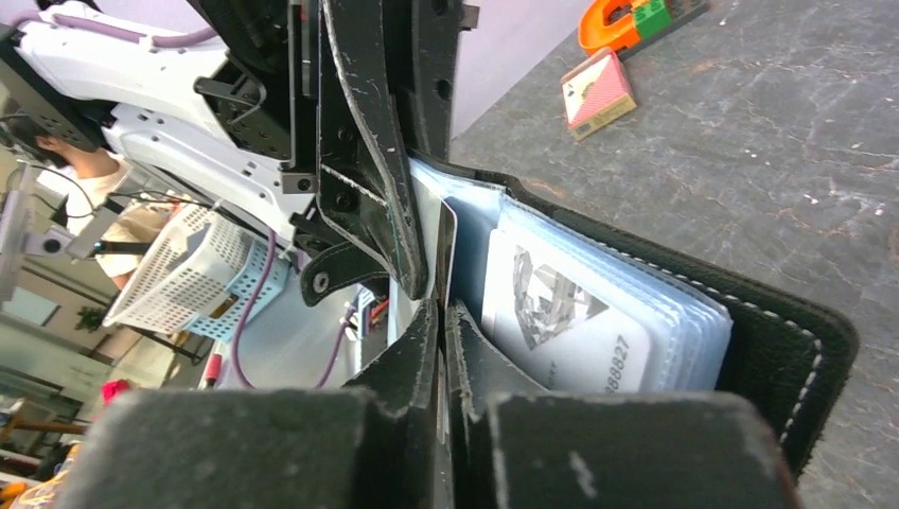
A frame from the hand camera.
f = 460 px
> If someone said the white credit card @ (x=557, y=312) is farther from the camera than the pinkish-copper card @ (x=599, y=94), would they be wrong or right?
wrong
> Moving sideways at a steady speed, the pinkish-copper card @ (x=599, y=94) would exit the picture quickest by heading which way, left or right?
right
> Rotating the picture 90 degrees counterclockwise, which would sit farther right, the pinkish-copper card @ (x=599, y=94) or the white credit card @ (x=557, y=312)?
the white credit card
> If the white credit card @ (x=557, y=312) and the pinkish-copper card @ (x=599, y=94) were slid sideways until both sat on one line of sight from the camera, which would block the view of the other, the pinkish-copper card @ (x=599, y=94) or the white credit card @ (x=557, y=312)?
the white credit card
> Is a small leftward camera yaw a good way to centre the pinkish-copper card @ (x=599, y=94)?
no
